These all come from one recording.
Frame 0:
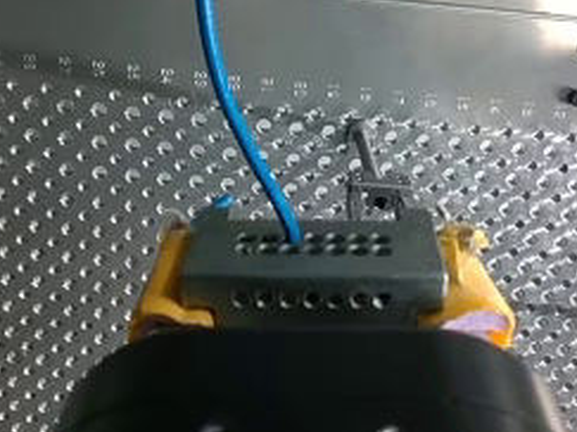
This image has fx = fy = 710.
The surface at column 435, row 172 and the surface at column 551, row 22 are 11 centimetres apart.
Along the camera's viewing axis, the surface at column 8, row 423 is 52 centimetres out.
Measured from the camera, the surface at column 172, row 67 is 42 centimetres away.
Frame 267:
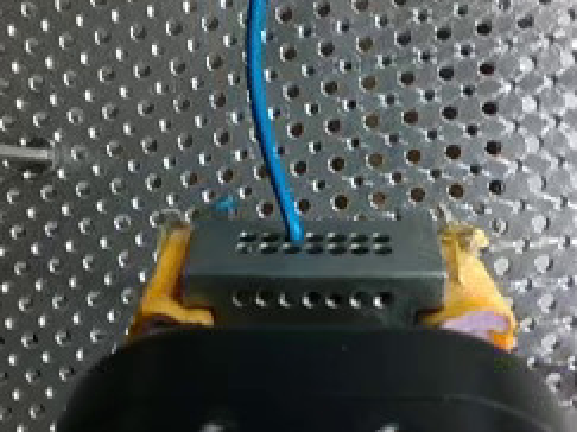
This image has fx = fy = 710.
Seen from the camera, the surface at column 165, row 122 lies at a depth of 39 centimetres.
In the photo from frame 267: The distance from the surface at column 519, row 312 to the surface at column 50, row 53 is 28 centimetres.
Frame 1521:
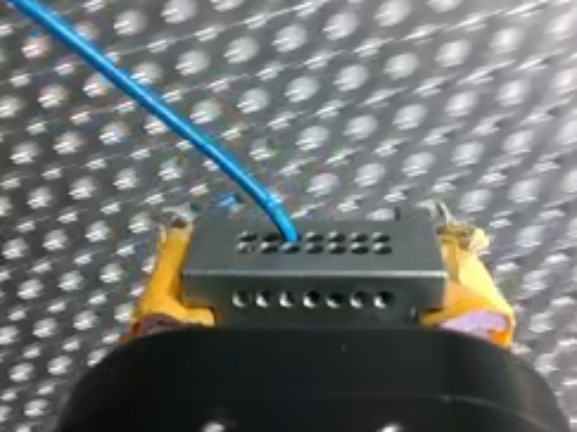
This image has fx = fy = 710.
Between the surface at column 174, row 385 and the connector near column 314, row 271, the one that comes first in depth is the surface at column 174, row 385.
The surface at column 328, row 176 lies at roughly 29 centimetres from the camera.
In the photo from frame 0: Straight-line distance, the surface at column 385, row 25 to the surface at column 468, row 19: 5 centimetres.
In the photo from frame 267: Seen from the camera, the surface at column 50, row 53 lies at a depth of 39 centimetres.
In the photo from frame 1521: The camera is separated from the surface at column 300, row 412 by 8 centimetres.
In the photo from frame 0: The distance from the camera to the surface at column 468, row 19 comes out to 41 centimetres.
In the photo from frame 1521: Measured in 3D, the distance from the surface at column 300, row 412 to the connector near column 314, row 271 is 4 centimetres.
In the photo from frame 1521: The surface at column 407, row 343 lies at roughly 9 centimetres from the camera.
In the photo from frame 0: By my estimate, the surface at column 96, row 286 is 48 centimetres from the camera.
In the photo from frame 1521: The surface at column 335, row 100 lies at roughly 28 centimetres from the camera.
